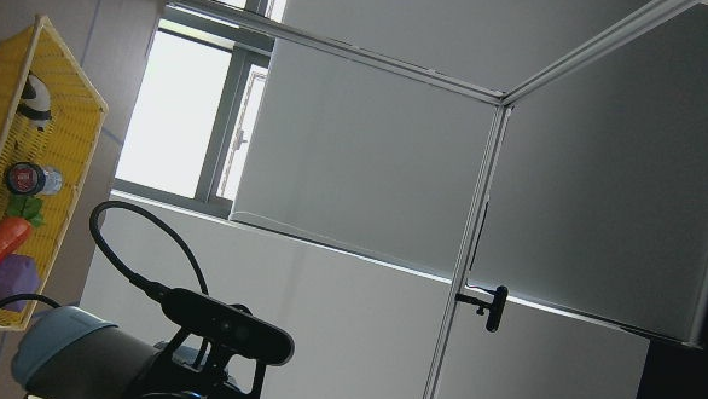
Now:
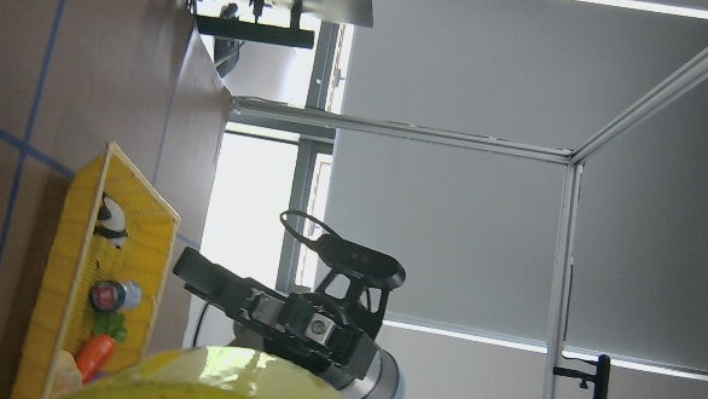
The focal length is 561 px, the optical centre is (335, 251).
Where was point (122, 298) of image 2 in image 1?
[41, 182]
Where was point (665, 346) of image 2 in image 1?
[555, 288]
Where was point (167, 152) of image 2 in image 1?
[96, 37]
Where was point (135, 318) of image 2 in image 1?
[54, 205]
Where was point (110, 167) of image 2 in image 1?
[39, 43]
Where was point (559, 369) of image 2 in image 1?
[461, 296]
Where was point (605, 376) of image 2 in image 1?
[501, 305]
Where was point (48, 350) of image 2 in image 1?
out of view
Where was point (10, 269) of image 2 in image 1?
out of view
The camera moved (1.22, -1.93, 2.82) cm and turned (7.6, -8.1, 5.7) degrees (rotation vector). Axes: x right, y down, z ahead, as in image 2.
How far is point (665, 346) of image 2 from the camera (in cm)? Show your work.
Same point in image 1: (555, 288)
Lens distortion: small
With the camera's turn undone = (555, 288) rotated by (-7.6, 8.1, -5.7) degrees = (664, 341)
Disparity in y = 341 - 346 = -5 px, too small to triangulate
Depth ≈ 260.8 cm
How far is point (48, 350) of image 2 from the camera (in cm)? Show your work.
Same point in image 1: out of view, so can't triangulate
Depth ≈ 68.0 cm
